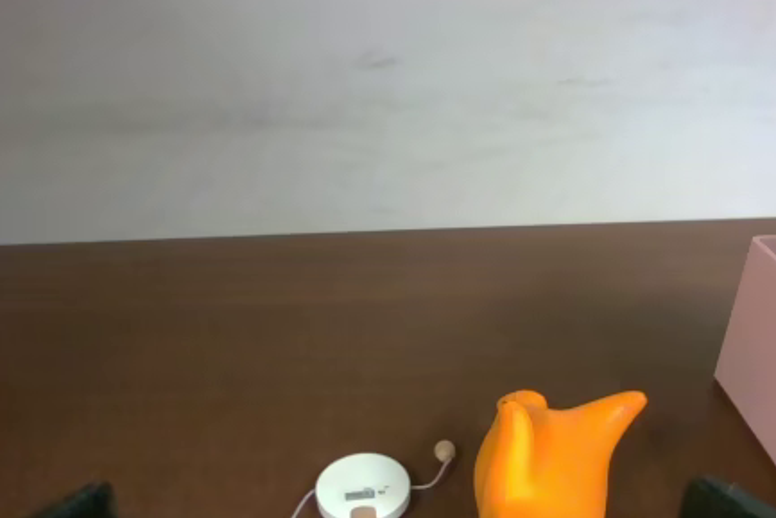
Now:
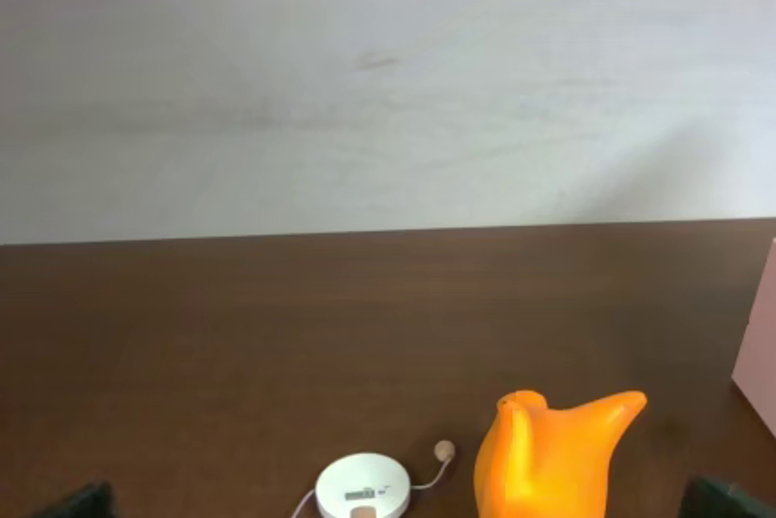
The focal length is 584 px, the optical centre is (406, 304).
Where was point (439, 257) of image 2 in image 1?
[438, 257]
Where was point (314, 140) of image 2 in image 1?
[313, 141]
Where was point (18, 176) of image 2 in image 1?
[17, 177]
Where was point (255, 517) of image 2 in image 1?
[256, 517]
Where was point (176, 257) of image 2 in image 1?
[175, 257]
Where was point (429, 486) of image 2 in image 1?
[429, 486]
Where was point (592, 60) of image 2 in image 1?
[590, 61]
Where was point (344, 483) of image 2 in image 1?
[345, 483]
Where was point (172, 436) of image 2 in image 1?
[173, 437]
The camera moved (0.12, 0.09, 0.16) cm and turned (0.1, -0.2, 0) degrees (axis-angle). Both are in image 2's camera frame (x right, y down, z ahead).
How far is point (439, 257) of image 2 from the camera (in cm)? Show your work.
In image 1: (438, 257)
Lens distortion: small
Corrected for the turn = (438, 257) rotated by (-0.1, 0.2, 0) degrees = (440, 258)
Disparity in x = 440 − 439 = 1 px, too small to triangulate
Estimated depth ≈ 56.4 cm
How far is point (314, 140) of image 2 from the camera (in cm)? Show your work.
In image 1: (313, 141)
Lens distortion: small
Corrected for the turn = (313, 141) rotated by (-0.1, 0.2, 0) degrees = (315, 142)
Disparity in y = 142 − 140 = 2 px, too small to triangulate
Estimated depth ≈ 58.2 cm
